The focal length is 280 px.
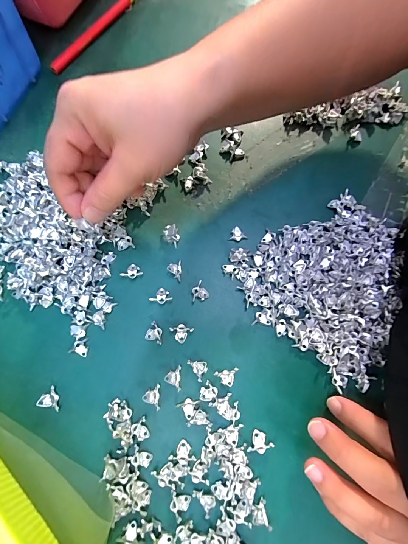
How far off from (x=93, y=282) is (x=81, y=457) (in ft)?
0.421

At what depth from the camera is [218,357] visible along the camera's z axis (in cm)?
21.6

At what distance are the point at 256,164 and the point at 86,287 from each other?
7.55 inches

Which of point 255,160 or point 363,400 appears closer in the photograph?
point 363,400

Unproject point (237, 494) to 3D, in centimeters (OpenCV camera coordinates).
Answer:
(2.3, 15.0, 17.9)

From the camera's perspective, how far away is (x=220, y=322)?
0.740 ft

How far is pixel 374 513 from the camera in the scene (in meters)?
0.148

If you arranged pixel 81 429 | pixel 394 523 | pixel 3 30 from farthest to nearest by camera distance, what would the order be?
pixel 3 30
pixel 81 429
pixel 394 523

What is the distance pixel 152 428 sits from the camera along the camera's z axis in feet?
0.639

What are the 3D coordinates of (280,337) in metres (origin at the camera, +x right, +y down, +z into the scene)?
(0.060, 0.053, 0.221)

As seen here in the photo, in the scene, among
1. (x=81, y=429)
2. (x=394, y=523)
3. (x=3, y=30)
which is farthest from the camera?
(x=3, y=30)

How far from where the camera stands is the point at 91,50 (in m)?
0.313

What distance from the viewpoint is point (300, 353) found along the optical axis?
0.715 ft

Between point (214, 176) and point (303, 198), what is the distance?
3.34 inches

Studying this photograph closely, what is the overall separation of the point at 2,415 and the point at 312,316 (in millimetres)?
245

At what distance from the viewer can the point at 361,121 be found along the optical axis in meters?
0.298

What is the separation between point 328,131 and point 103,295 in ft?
0.880

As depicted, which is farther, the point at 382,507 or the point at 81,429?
the point at 81,429

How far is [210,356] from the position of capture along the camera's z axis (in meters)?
0.216

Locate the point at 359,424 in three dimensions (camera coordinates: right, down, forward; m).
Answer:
(0.102, 0.101, 0.181)

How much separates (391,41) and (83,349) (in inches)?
12.27

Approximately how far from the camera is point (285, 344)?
219 mm

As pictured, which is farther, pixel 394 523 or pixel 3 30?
pixel 3 30
